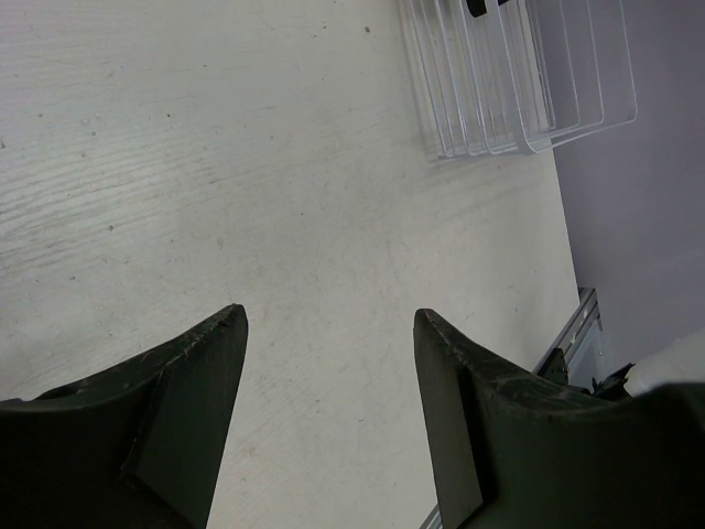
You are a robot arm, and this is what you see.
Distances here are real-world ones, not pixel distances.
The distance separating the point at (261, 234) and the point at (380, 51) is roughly 9.0 inches.
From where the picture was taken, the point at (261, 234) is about 12.6 inches away.
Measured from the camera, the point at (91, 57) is 9.6 inches away.
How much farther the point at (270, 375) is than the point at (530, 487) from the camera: 10.3 inches.
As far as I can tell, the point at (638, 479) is 1.6 inches from the camera.
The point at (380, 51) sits 16.3 inches from the camera.
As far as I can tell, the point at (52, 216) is 9.0 inches from the camera.
